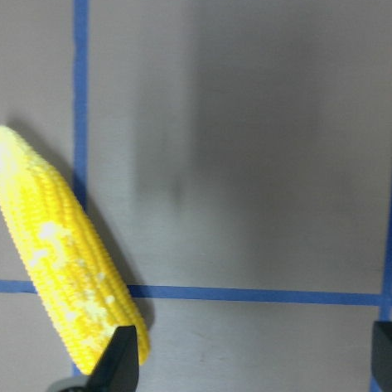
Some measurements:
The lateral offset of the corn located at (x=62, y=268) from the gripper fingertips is 11.5 centimeters to the left.
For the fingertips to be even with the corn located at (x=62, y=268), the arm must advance 8.5 centimeters.
